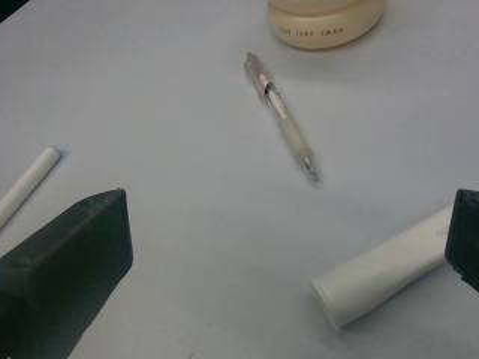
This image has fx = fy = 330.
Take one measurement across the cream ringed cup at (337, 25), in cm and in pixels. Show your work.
Physical span ≈ 8.7 cm
Edges: (270, 25), (374, 25)
Span in pixels = 374 - 270 = 104 px
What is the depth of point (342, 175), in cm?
20.3
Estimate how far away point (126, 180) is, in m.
0.248
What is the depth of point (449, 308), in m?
0.149
